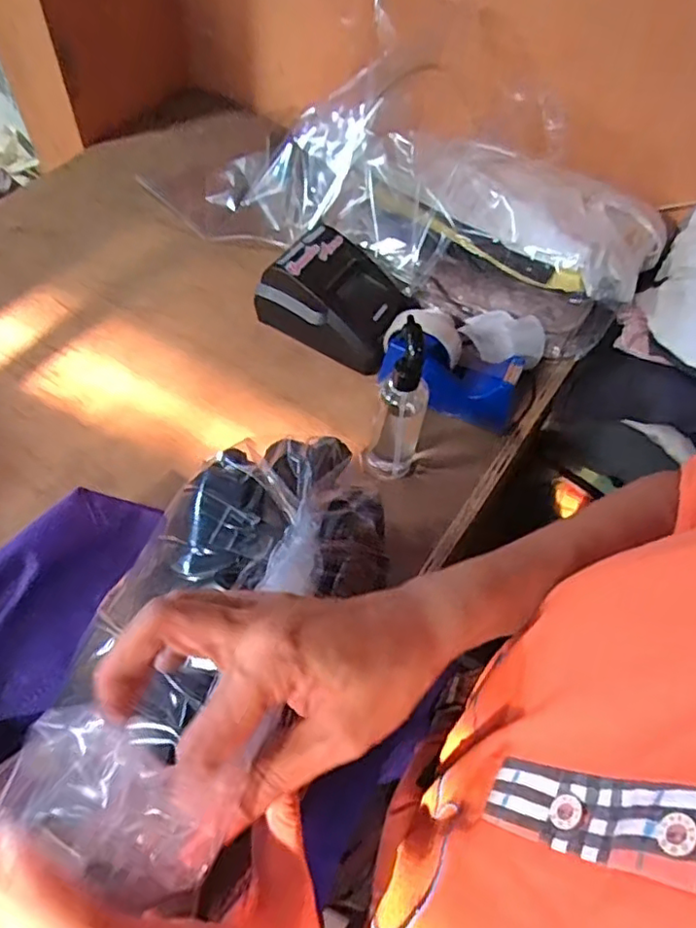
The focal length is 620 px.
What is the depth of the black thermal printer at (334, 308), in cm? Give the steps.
Edges: (256, 287), (383, 355)
True span ≈ 18.1 cm
Span in the image = √((383 - 256)² + (355 - 287)²) = 144 px
Distance = focal length × true span / span in the image = 620 × 18.1 / 144 = 77.9 cm
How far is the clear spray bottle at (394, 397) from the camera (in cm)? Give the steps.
Edges: (421, 327), (383, 478)
True span ≈ 15.5 cm
Span in the image = √((421 - 383)² + (478 - 327)²) = 156 px
Distance = focal length × true span / span in the image = 620 × 15.5 / 156 = 61.6 cm
